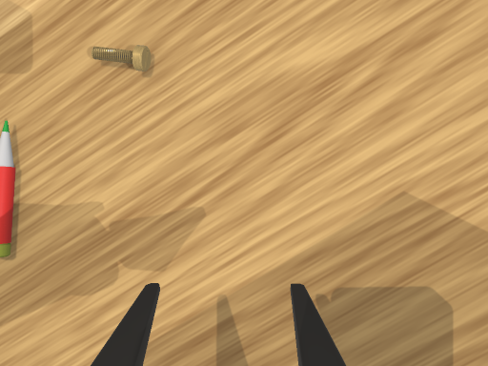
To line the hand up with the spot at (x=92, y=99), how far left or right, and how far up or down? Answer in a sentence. Go 9.1 centimetres left and 3.3 centimetres up.
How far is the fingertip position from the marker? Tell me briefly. Something like 17.3 centimetres.
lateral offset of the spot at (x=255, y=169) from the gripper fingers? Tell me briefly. Estimate: 1.4 centimetres right.
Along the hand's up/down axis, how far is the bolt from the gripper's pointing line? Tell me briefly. 6.0 centimetres up in the wrist view.
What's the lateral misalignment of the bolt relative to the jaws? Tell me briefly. 6.6 centimetres left to line up with the bolt.
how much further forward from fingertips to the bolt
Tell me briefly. Roughly 12.9 centimetres.
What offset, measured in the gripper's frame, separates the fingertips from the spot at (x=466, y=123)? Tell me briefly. Should be 13.1 centimetres right, 3.3 centimetres up and 9.1 centimetres forward.
